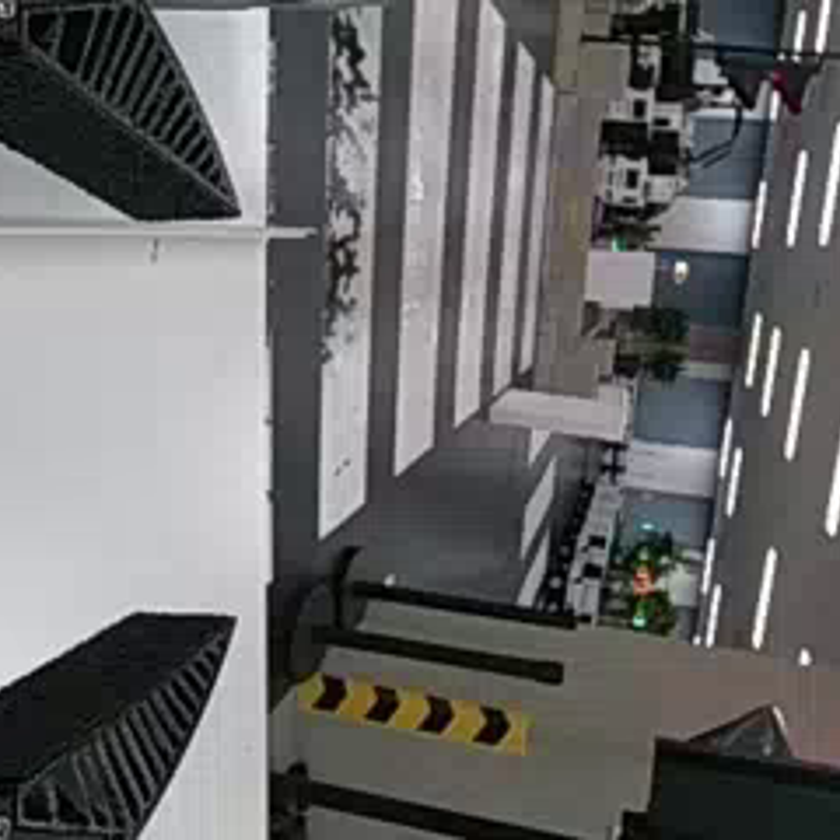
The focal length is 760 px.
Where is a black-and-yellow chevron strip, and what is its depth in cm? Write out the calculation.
Position in the image: (474, 726)
Opposite edges: (299, 688), (525, 736)
Size in the image = √((525 - 299)² + (736 - 688)²) = 231 px
Physical size ≈ 78.1 cm
Distance from the camera = focal length × physical size / size in the image = 760 × 78.1 / 231 = 257.0 cm
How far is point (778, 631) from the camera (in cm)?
779.9
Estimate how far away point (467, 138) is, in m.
3.77
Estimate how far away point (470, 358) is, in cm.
442.7
